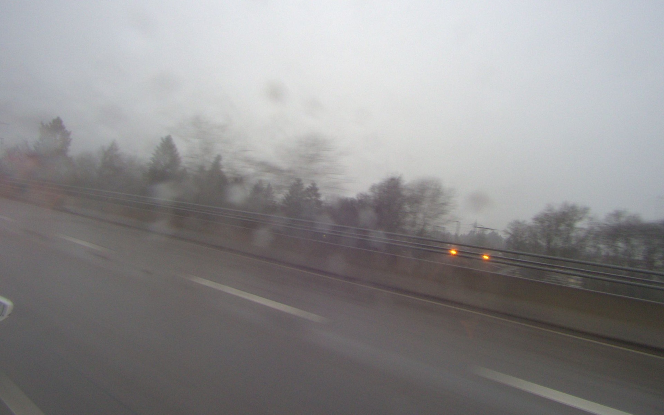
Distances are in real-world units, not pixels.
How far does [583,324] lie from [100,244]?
11.4 meters

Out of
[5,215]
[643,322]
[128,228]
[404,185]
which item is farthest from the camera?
[404,185]

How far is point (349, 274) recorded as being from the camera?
360 inches

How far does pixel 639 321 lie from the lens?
20.5 ft

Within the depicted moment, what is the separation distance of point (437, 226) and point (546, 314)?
41937 millimetres

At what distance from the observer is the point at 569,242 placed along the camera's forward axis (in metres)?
78.3

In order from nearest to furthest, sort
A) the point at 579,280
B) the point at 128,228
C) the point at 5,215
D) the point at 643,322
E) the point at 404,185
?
the point at 643,322, the point at 579,280, the point at 5,215, the point at 128,228, the point at 404,185

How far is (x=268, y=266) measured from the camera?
9.58m

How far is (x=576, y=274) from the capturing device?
6835mm

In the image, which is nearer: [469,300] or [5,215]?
[469,300]

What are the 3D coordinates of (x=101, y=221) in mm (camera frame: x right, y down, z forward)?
(-10625, 210, 15626)

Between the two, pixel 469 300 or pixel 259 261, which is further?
pixel 259 261

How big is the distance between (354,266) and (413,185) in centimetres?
4293

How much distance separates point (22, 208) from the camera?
990 cm

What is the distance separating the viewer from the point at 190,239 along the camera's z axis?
41.3ft

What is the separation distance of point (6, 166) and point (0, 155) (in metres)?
0.31

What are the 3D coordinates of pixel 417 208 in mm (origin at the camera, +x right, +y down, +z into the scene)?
(11897, -1209, 48532)

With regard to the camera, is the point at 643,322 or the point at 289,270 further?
the point at 289,270

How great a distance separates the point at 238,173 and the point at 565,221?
76.4 metres

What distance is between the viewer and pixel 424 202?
48.2 metres

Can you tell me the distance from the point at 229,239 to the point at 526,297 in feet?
29.3

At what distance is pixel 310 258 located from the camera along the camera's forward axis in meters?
9.94

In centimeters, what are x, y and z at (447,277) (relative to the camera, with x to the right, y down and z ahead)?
(268, 138, 802)
